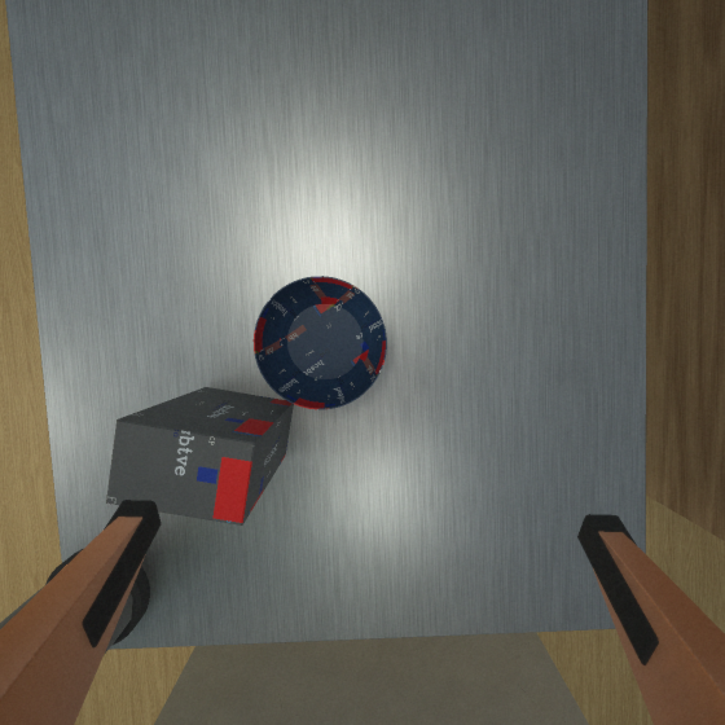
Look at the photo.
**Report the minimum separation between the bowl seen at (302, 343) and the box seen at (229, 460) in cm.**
0.8

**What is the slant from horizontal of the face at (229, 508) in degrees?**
0

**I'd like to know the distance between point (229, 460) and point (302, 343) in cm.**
15.9

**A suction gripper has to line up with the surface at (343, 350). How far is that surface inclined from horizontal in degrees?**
0

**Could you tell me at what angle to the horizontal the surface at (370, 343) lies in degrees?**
55

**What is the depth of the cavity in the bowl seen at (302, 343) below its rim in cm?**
4.5

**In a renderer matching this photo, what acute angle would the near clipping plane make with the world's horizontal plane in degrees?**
4

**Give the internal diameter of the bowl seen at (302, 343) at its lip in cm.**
10.5

